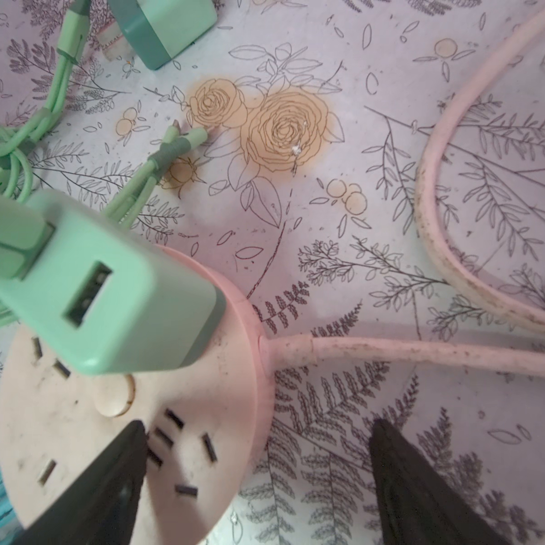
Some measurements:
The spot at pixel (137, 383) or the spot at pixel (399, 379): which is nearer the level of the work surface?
The spot at pixel (399, 379) is lower.
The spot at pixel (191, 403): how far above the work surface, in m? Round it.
Its height is 0.03 meters.
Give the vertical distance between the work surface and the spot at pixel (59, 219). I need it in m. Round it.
It's 0.07 meters up.
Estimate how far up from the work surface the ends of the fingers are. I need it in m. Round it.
The tips are 0.03 meters up.
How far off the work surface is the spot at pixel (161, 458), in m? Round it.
Its height is 0.03 meters.
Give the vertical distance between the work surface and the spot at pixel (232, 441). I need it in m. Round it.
It's 0.03 meters up.
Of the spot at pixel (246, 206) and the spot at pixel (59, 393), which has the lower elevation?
The spot at pixel (246, 206) is lower.
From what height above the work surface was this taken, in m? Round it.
The camera is at 0.13 meters.
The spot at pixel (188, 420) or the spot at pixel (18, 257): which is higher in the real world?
The spot at pixel (18, 257) is higher.
